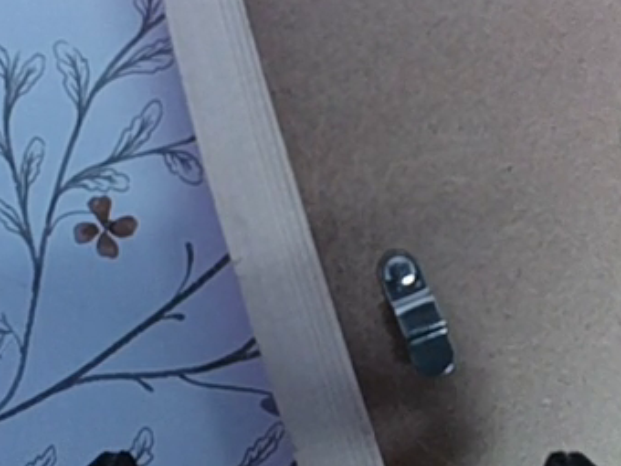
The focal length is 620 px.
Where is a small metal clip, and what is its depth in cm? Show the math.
Location: (404, 284)
Edges: (391, 250), (441, 374)
Apparent size = √((441 - 391)² + (374 - 250)²) = 134 px
Physical size ≈ 2.5 cm
Distance = focal length × physical size / apparent size = 620 × 2.5 / 134 = 11.6 cm
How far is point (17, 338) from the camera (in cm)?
11.2
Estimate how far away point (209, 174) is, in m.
0.103
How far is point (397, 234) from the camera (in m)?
0.114
